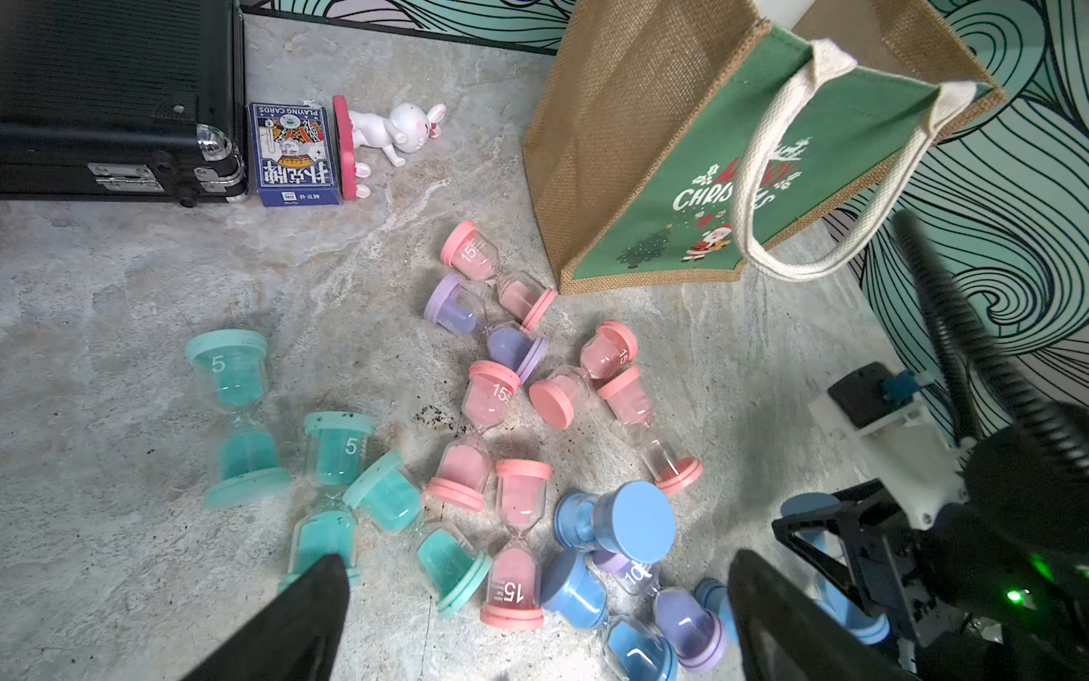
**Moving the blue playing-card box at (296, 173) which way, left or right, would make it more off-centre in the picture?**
Left

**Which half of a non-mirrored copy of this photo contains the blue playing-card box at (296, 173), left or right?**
Left

